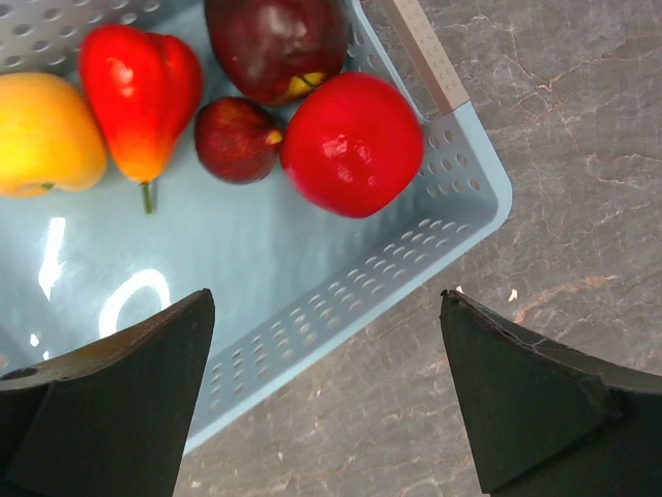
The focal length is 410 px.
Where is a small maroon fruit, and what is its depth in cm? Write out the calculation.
Location: (233, 138)
Edge pixels: (195, 129), (278, 150)
Span in the image = sqrt((278 - 195)^2 + (150 - 129)^2) = 86 px
Actual span: about 4.9 cm
Depth = focal length * actual span / span in the image = 410 * 4.9 / 86 = 23.4 cm
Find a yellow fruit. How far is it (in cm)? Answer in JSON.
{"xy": [41, 135], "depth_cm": 18.7}
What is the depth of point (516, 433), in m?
0.089
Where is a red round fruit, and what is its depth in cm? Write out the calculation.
Location: (352, 143)
Edge pixels: (303, 196), (403, 96)
Span in the image = sqrt((403 - 303)^2 + (196 - 96)^2) = 141 px
Actual span: about 7.5 cm
Depth = focal length * actual span / span in the image = 410 * 7.5 / 141 = 21.8 cm
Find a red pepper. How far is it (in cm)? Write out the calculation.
Location: (140, 83)
Edge pixels: (102, 130), (202, 85)
Span in the image = sqrt((202 - 102)^2 + (130 - 85)^2) = 110 px
Actual span: about 5.6 cm
Depth = focal length * actual span / span in the image = 410 * 5.6 / 110 = 20.9 cm
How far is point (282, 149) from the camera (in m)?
0.222
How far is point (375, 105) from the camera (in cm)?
20.2
